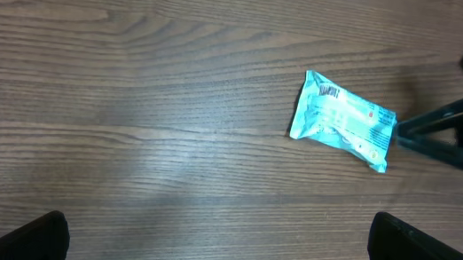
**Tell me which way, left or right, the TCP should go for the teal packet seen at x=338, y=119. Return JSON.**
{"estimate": "right"}

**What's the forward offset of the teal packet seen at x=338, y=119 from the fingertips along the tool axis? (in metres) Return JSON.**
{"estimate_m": 0.242}

